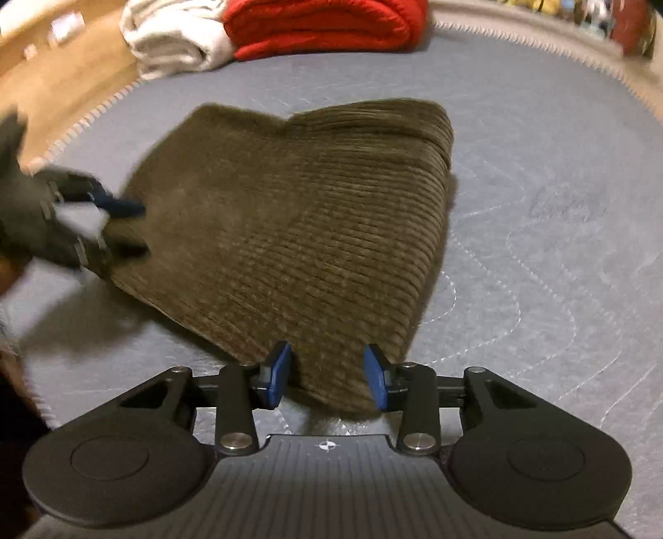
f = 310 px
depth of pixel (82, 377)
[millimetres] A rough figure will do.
228 millimeters

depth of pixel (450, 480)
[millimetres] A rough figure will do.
46 millimeters

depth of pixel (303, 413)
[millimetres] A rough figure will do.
192 millimeters

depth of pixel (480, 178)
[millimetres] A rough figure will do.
307 millimeters

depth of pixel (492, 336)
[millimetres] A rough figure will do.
201 millimeters

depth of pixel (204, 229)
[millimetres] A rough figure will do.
247 millimeters

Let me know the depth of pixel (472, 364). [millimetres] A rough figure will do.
193 millimeters

